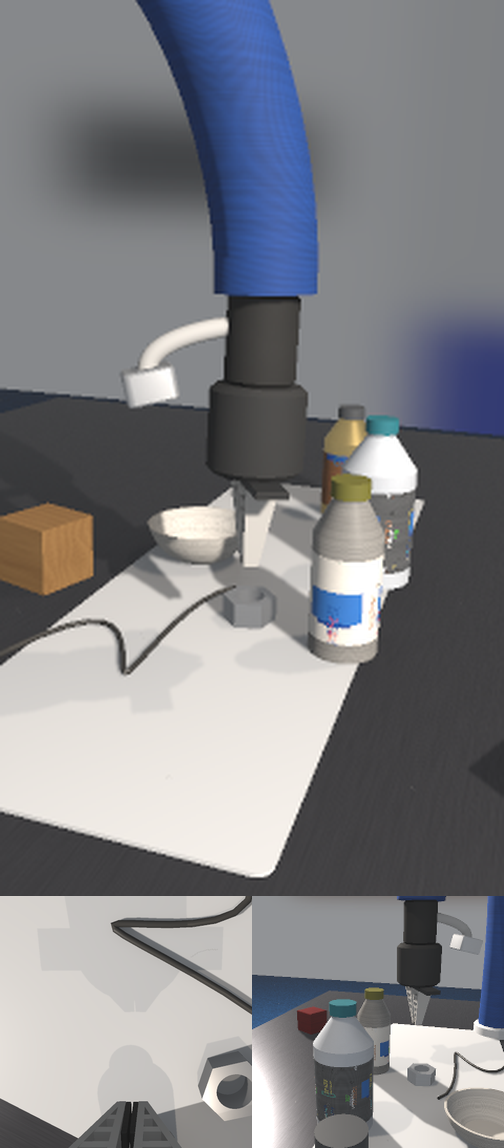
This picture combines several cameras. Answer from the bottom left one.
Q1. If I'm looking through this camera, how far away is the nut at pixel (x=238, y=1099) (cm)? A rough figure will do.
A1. 19cm

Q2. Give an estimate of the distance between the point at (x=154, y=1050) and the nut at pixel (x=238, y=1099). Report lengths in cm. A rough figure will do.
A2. 7cm

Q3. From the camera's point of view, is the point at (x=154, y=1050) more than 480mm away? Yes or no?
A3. no

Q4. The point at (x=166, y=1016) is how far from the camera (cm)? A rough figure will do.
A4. 19cm

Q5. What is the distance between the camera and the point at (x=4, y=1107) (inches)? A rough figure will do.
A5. 9in

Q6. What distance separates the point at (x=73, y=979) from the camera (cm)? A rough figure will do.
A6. 19cm

